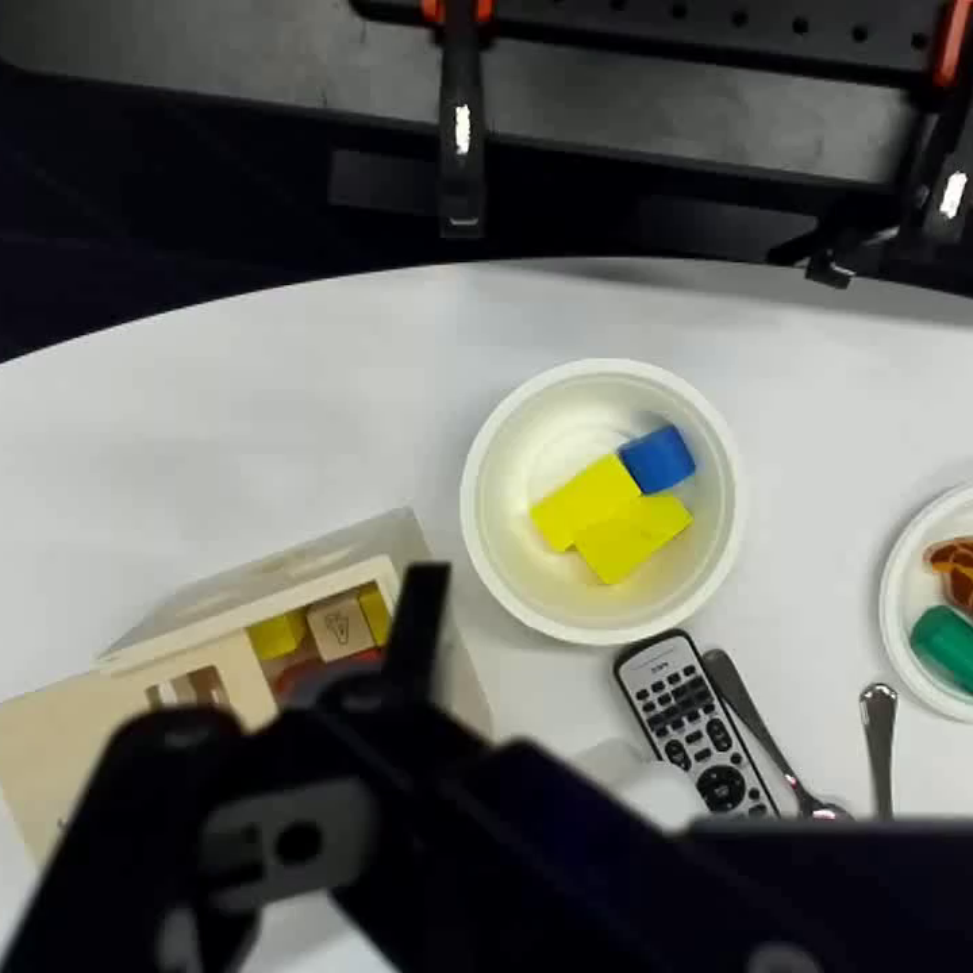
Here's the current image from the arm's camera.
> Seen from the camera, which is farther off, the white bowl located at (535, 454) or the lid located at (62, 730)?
The white bowl sits farther back.
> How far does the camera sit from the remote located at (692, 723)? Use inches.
22.8 in or so.
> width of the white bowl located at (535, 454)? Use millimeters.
The white bowl located at (535, 454): about 149 mm.
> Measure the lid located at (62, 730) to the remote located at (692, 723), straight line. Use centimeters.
My estimate is 33.4 cm.
